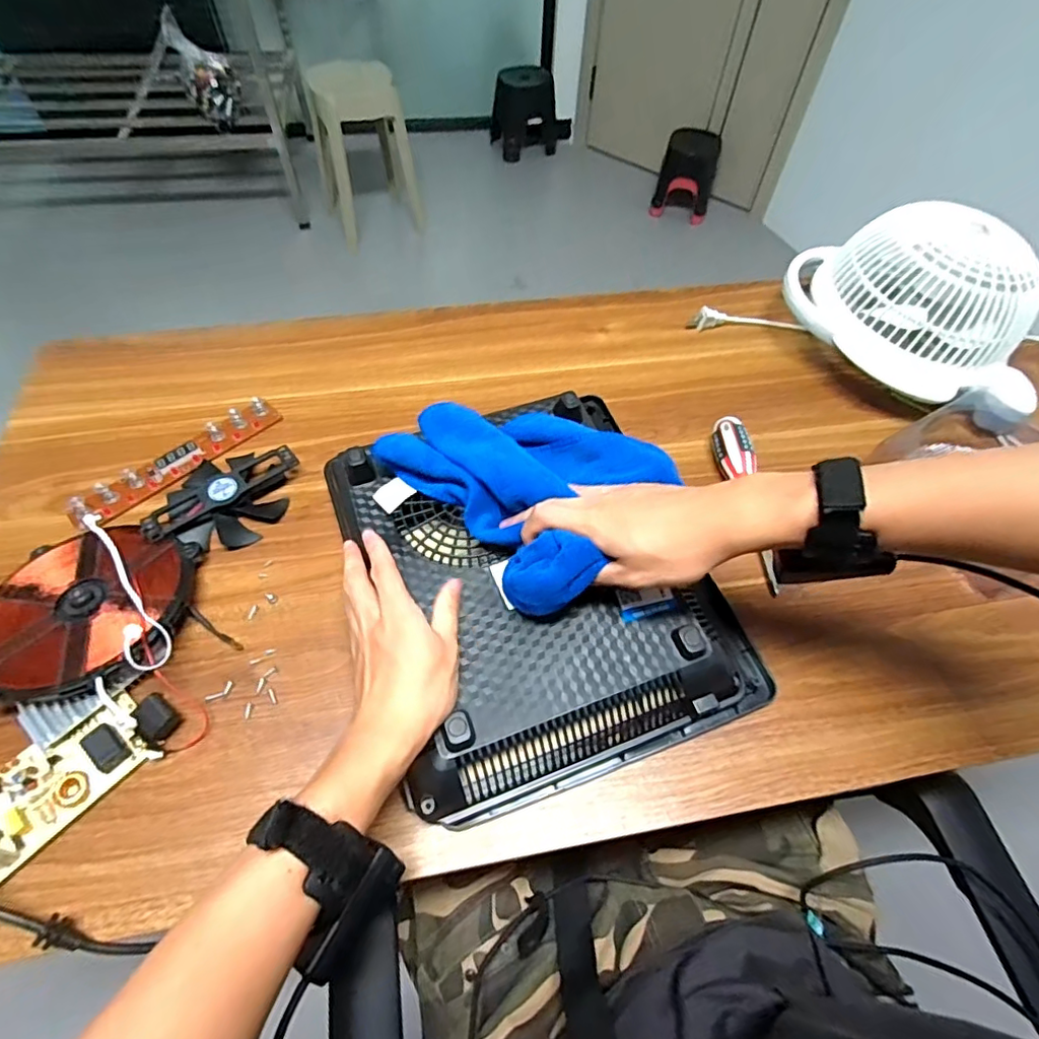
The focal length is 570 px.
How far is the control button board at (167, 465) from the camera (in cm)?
56.3
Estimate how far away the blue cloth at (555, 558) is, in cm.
46.9
